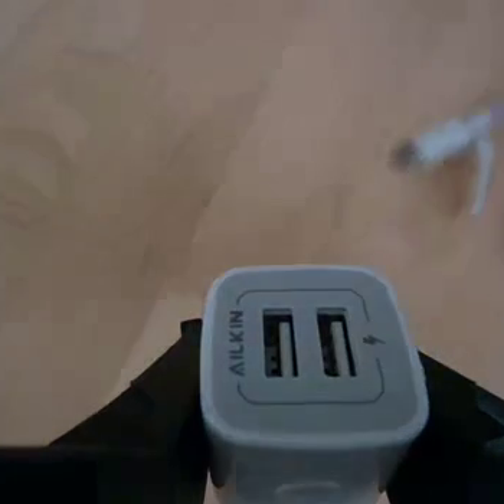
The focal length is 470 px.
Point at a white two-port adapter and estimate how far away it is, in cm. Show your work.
Pixel: (314, 398)
Endpoints: (200, 391), (425, 391)
Size in pixels = 425 - 200 = 225 px
Real size ≈ 3.4 cm
Depth = focal length * real size / size in pixels = 470 * 3.4 / 225 = 7.1 cm
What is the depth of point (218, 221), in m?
0.174
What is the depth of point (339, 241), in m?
0.183
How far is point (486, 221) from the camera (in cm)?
19.1
